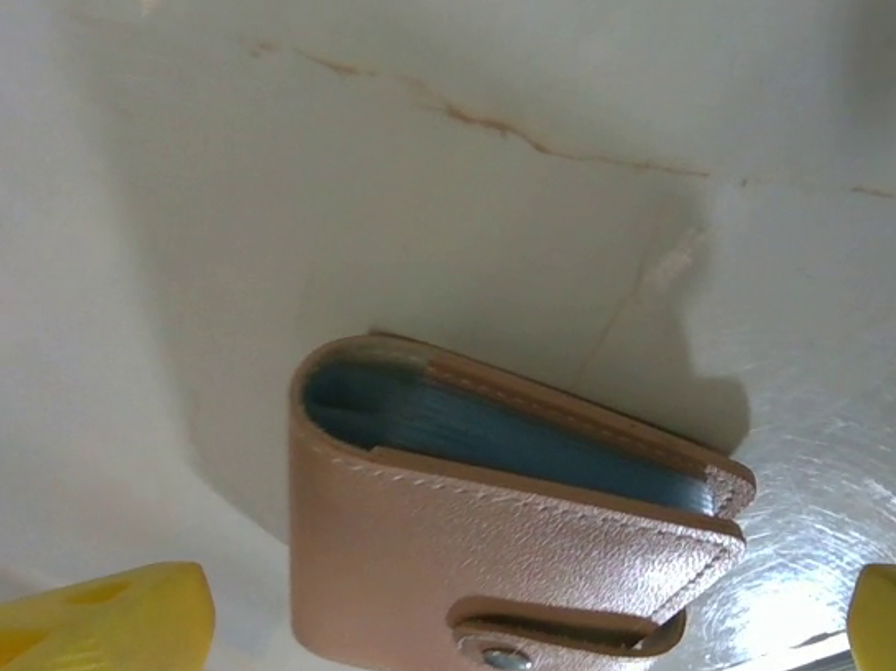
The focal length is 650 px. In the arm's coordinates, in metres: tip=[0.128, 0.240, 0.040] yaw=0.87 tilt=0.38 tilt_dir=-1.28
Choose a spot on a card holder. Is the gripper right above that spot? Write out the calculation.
Card holder: at (505, 538)
Spot straight below the gripper: (546, 537)
Offset right in the picture: about -0.007 m
Offset up in the picture: about -0.002 m
Picture right, in the arm's axes = (cos(yaw), sin(yaw)) = (cos(0.87), sin(0.87)) = (0.645, 0.764)
Picture up, in the arm's axes = (-sin(yaw), cos(yaw)) = (-0.764, 0.645)
Move = offset right * picture right + offset up * picture up = -0.007 * (0.645, 0.764) + (-0.002) * (-0.764, 0.645) = (-0.003, -0.007) m
Target = tip + move = (0.128, 0.240) + (-0.003, -0.007) = (0.125, 0.233) m
Length of the move = sqrt((-0.003)^2 + (-0.007)^2) = 0.008 m
Lined up (within 0.02 m)? 0.008 < 0.02, so yes
